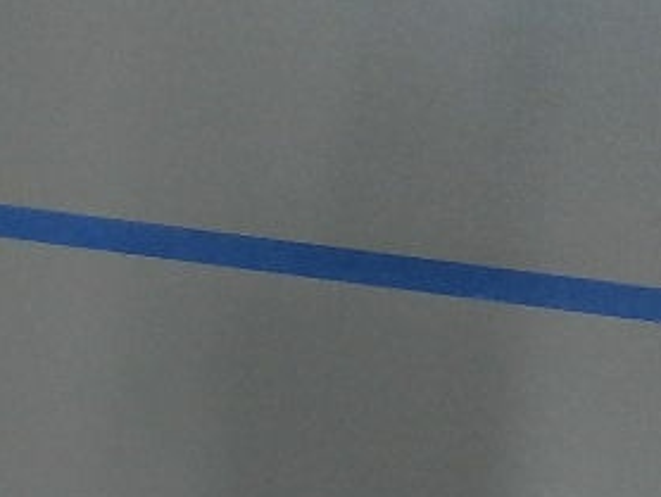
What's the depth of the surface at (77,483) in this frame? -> 13.4 inches
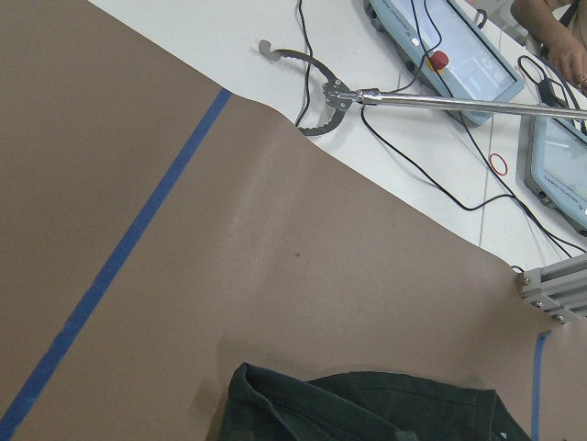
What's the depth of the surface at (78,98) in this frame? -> 12.9 inches
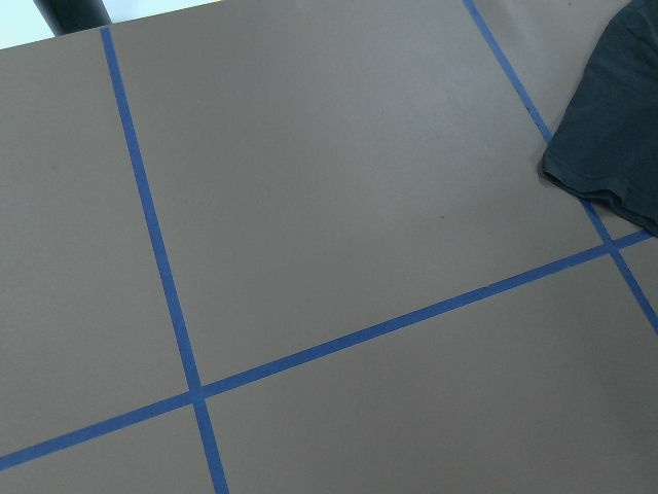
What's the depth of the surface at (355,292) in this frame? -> 16.8 inches
